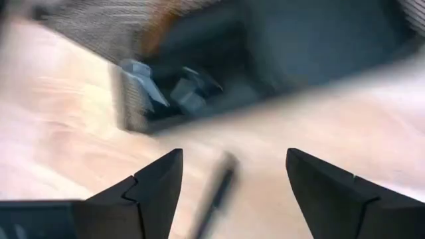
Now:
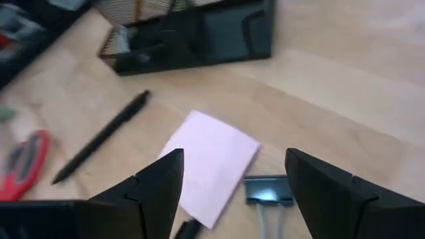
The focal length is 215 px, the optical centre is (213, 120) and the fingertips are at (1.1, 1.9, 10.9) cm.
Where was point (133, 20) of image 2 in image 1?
[154, 52]
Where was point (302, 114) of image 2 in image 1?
out of view
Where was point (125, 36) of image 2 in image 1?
[149, 76]
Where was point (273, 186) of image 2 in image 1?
out of view
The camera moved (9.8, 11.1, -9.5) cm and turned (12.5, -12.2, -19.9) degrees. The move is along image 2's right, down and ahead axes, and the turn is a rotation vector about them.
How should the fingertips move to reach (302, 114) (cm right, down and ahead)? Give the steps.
Same point in image 1: out of view, so can't triangulate
Depth ≈ 17.2 cm
Right of the camera = (x - centre x) × depth / focal length = (302 - 213) × 17.2 / 215 = 7.1 cm
Down from the camera = (y - centre y) × depth / focal length = (114 - 120) × 17.2 / 215 = -0.5 cm
Offset = (right, down, depth) - fingertips = (7.1, -0.5, 17.2) - (1.1, 1.9, 10.9) = (6.0, -2.4, 6.3) cm
Is that point where the fingertips would close? no
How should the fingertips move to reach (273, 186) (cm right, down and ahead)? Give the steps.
Same point in image 1: out of view, so can't triangulate
Depth ≈ 14.7 cm
Right of the camera = (x - centre x) × depth / focal length = (273 - 213) × 14.7 / 215 = 4.1 cm
Down from the camera = (y - centre y) × depth / focal length = (186 - 120) × 14.7 / 215 = 4.5 cm
Offset = (right, down, depth) - fingertips = (4.1, 4.5, 14.7) - (1.1, 1.9, 10.9) = (3.0, 2.6, 3.8) cm
Is that point where the fingertips would close? no
